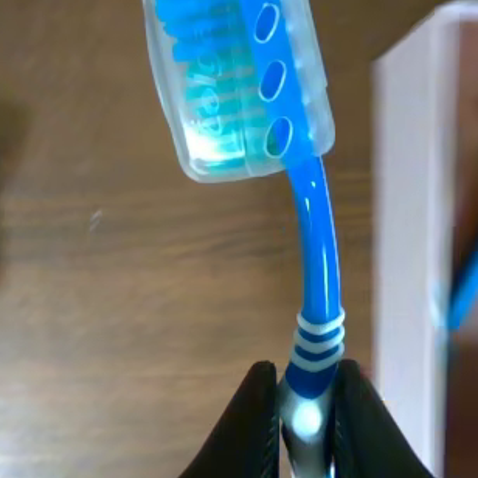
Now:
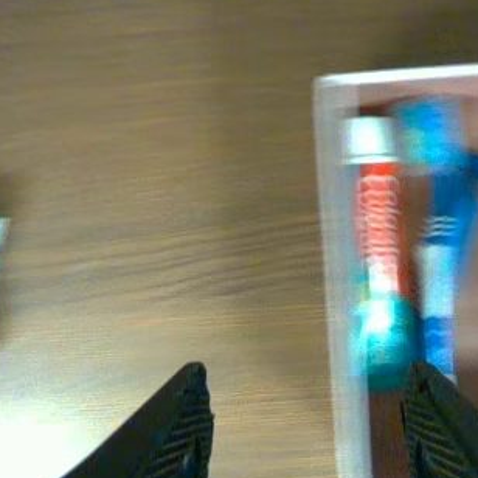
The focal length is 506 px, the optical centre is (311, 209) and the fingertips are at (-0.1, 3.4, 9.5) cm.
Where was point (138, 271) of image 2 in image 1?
[151, 224]
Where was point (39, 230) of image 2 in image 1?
[35, 172]
